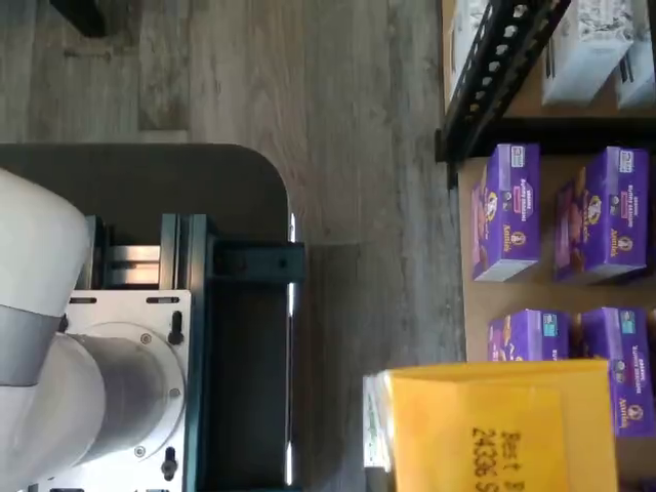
Is it the spot at pixel [524, 176] or the spot at pixel [341, 69] that's closer to the camera? The spot at pixel [524, 176]
Give the depth of the spot at pixel [95, 219] relative to the camera. 61.0 centimetres
Can you tell me whether the spot at pixel [157, 333] or the spot at pixel [29, 107] is closer to the camera? The spot at pixel [157, 333]
How far is the spot at pixel [329, 232] from me, looking through this camera? 99.7 centimetres
How far are the spot at pixel [341, 69] and the spot at pixel [524, 176] from each other? 45.1 centimetres
Work out how far the spot at pixel [598, 108] is from the camera's viewpoint. 92.2 centimetres
